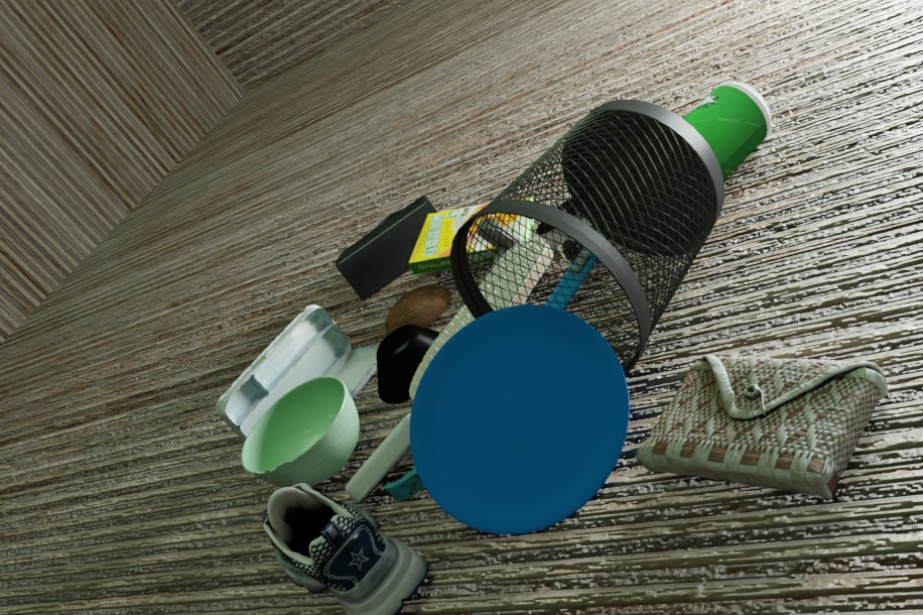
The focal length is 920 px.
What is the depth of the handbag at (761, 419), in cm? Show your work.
Endpoints: (636, 458), (885, 378)
Real span ≈ 21.6 cm
Apparent span = √((885 − 636)² + (458 − 378)²) = 262 px
Depth = focal length × real span / apparent span = 920 × 21.6 / 262 = 75.8 cm
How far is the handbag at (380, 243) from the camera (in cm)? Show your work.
Endpoints: (345, 279), (435, 209)
Real span ≈ 18.7 cm
Apparent span = √((435 − 345)² + (279 − 209)²) = 114 px
Depth = focal length × real span / apparent span = 920 × 18.7 / 114 = 150.9 cm
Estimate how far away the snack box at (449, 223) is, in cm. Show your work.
Endpoints: (414, 246), (534, 226)
Real span ≈ 17.5 cm
Apparent span = √((534 − 414)² + (246 − 226)²) = 122 px
Depth = focal length × real span / apparent span = 920 × 17.5 / 122 = 132.0 cm
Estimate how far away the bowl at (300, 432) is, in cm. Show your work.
Endpoints: (245, 438), (358, 438)
Real span ≈ 13.5 cm
Apparent span = 358 − 245 = 113 px
Depth = focal length × real span / apparent span = 920 × 13.5 / 113 = 109.9 cm
